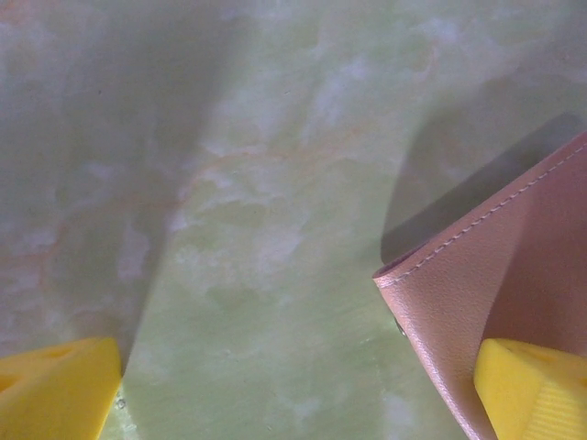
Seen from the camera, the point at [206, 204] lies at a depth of 9.8 cm.
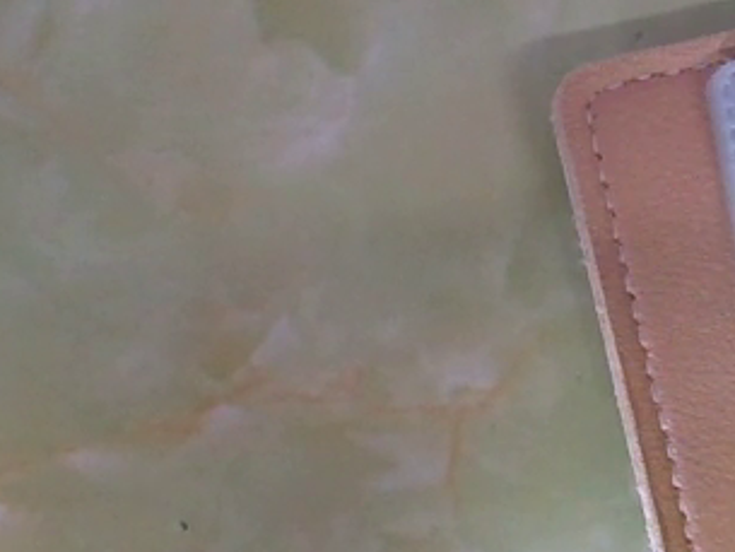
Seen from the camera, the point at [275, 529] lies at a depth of 11.0 cm.
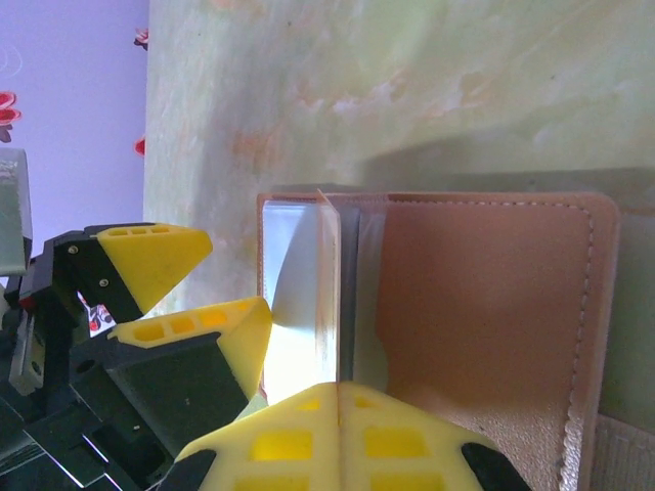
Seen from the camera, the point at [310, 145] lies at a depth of 17.3 cm.
